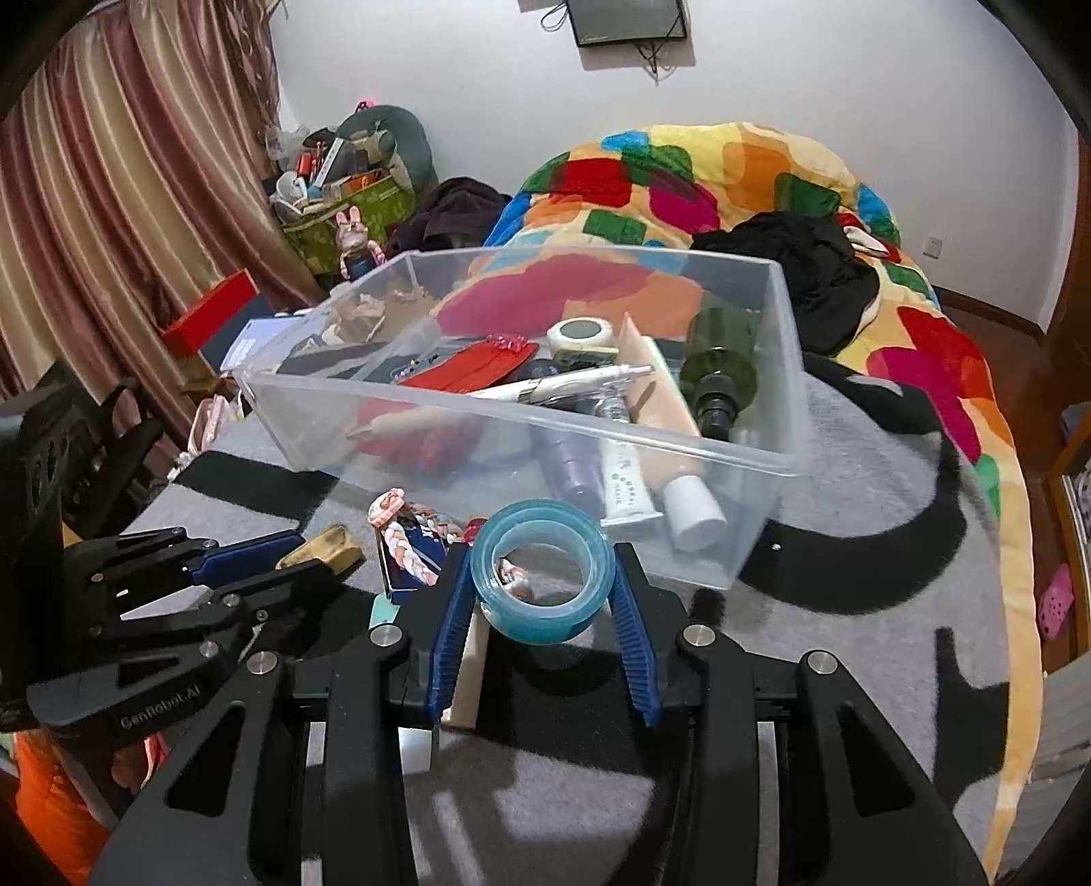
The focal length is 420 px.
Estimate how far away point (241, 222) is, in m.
1.25
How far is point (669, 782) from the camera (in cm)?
9.5
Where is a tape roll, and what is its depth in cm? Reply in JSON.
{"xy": [539, 521], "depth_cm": 11.4}
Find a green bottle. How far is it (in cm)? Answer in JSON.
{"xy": [717, 379], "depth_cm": 18.0}
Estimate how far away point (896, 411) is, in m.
0.17
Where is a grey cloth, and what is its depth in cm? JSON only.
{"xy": [543, 798], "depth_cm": 9.7}
